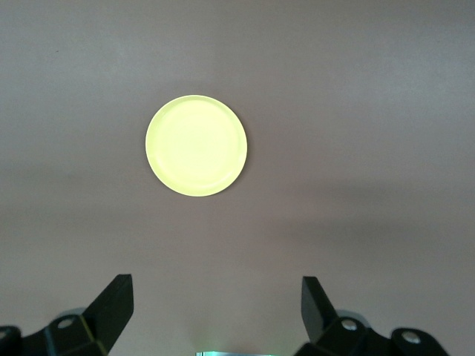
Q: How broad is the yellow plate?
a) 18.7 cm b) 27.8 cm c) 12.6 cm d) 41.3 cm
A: a
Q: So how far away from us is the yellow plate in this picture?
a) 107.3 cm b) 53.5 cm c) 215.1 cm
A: b
